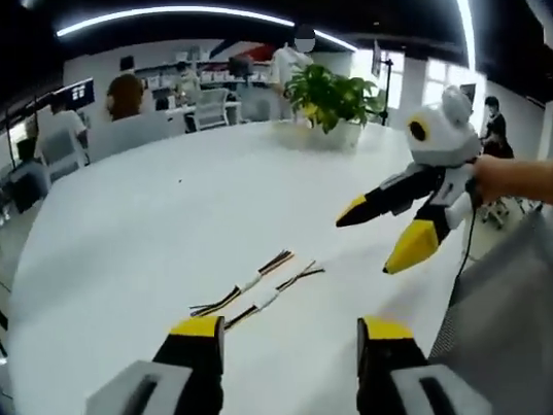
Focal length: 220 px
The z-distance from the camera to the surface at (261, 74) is 482 cm.
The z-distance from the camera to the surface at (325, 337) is 19 cm.
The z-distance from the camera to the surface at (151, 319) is 20 cm.
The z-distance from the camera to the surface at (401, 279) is 26 cm.
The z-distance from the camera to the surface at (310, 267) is 28 cm.
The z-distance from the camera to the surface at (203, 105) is 290 cm.
